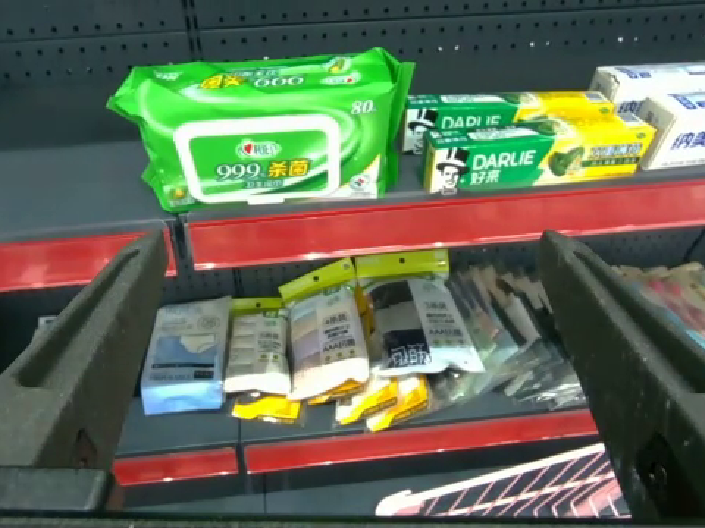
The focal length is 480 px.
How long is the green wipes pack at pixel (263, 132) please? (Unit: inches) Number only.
7.9

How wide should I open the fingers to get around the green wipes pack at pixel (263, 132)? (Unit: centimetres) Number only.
11.2

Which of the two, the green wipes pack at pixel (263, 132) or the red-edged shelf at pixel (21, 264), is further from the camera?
red-edged shelf

